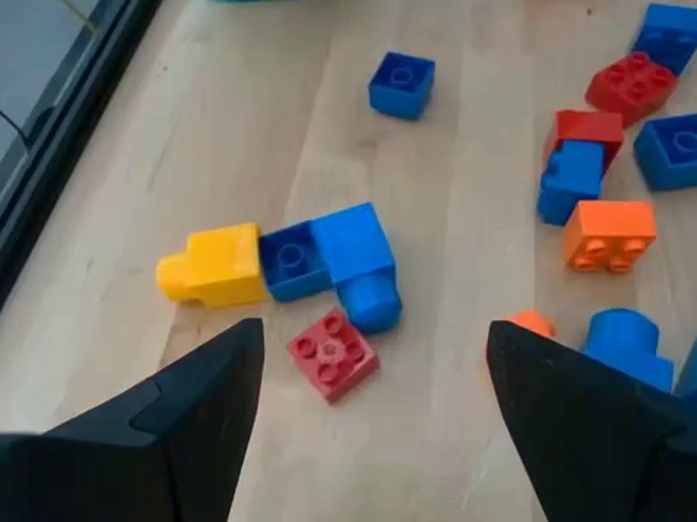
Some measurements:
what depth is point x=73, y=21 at Roughly 187.0 cm.
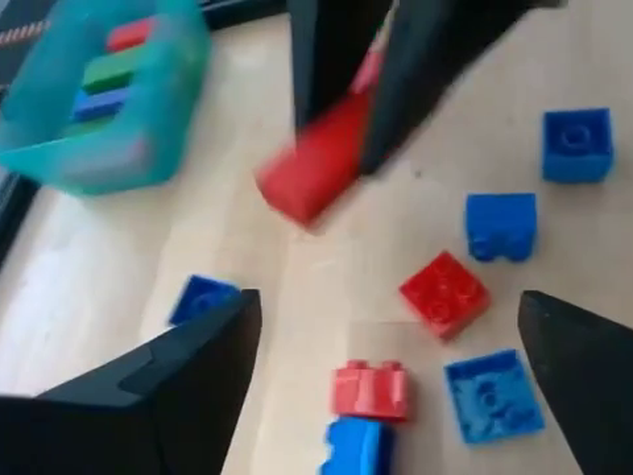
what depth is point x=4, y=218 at Roughly 36.9 cm.
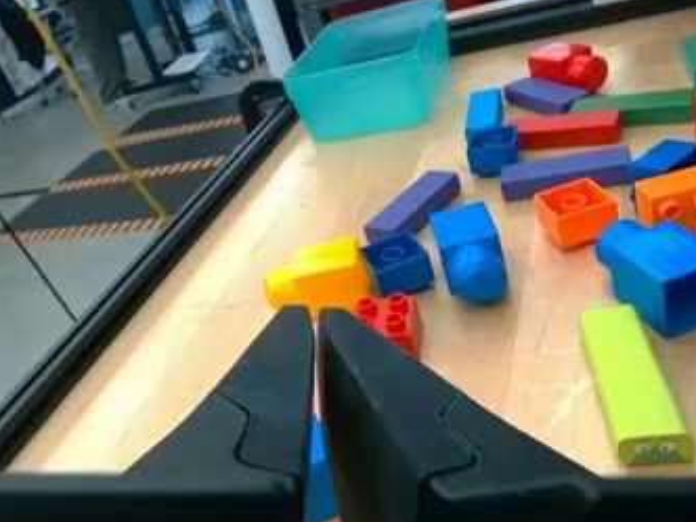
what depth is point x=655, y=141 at Roughly 45.7 cm.
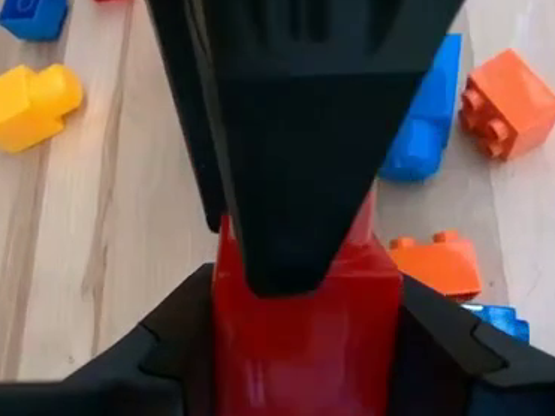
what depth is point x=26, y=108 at Roughly 25.7 cm.
